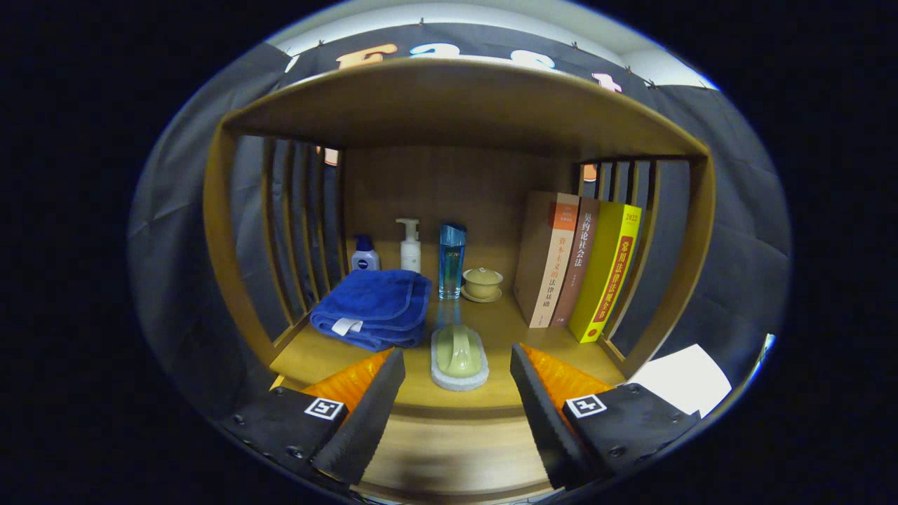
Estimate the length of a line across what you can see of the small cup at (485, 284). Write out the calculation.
True size: about 7.7 cm
Edges: (463, 277), (498, 288)
Size in the image = sqrt((498 - 463)^2 + (288 - 277)^2) = 37 px
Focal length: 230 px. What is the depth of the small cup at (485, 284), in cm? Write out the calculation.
Depth = focal length * true size / size in the image = 230 * 7.7 / 37 = 47.9 cm
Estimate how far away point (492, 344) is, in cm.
36.0
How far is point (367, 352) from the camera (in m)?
0.31
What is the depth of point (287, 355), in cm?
26.7
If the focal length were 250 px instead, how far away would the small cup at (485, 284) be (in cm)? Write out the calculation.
Depth = focal length * true size / size in the image = 250 * 7.7 / 37 = 52.0 cm
